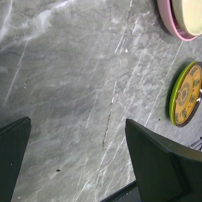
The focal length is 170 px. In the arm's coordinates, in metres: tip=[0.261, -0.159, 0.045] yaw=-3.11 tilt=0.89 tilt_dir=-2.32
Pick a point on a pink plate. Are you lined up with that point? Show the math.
Pink plate: pixel (168, 21)
Where the gripper would land, going straight down: (56, 110)
Offset right in the image ≈ 0.161 m
Offset up in the image ≈ 0.101 m
Image right, in the arm's axes = (cos(yaw), sin(yaw)) = (cos(-3.11), sin(-3.11)) = (-1.000, -0.032)
Image up, in the arm's axes = (-sin(yaw), cos(yaw)) = (0.032, -1.000)
Move = offset right * image right + offset up * image up = 0.161 * (-1.000, -0.032) + 0.101 * (0.032, -1.000) = (-0.158, -0.106) m
Target = tip + move = (0.261, -0.159) + (-0.158, -0.106) = (0.103, -0.265) m
Length of the move = sqrt((-0.158)^2 + (-0.106)^2) = 0.190 m
Lined up (within 0.02 m)? 0.190 >= 0.02, so no
